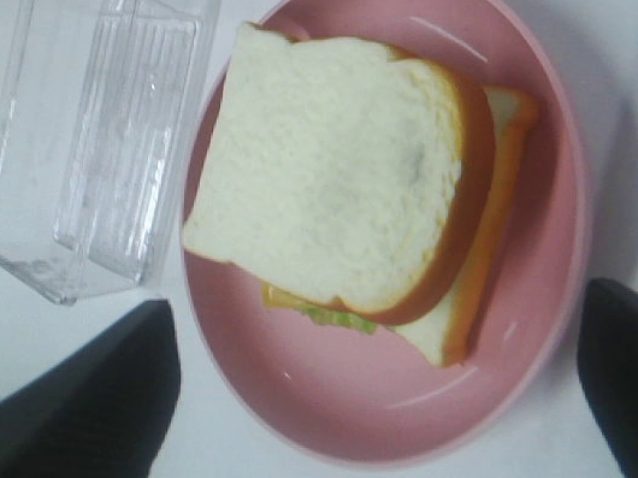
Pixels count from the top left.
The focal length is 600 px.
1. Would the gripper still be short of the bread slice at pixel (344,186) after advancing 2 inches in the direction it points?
yes
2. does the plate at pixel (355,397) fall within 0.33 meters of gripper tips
yes
